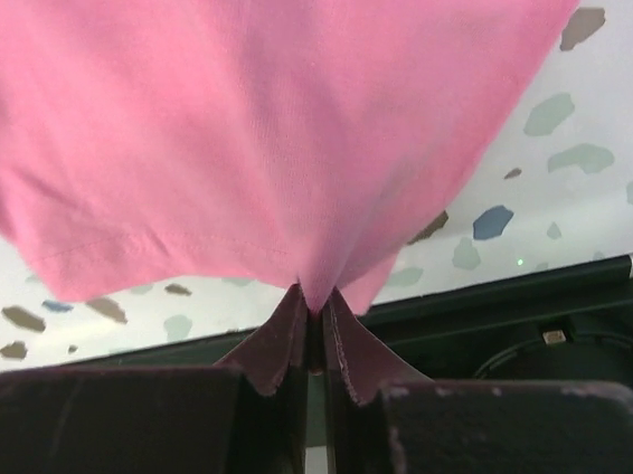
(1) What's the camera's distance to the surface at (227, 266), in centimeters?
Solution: 16.0
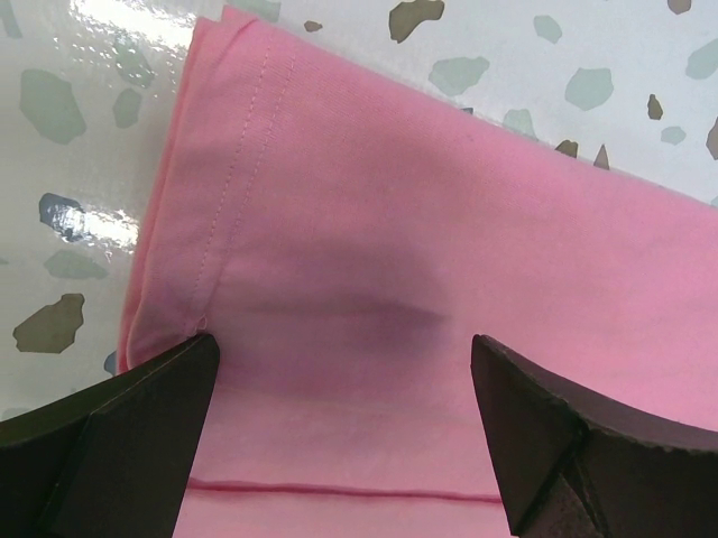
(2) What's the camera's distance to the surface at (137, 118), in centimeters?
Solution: 12.7
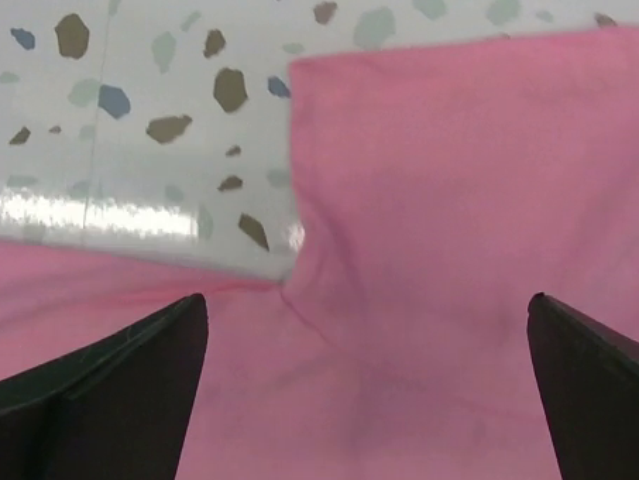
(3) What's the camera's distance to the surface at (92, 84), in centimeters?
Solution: 24.3
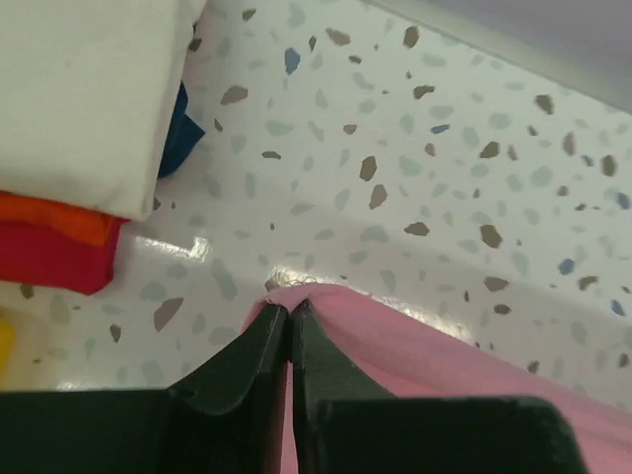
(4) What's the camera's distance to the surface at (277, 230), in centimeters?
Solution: 31.6
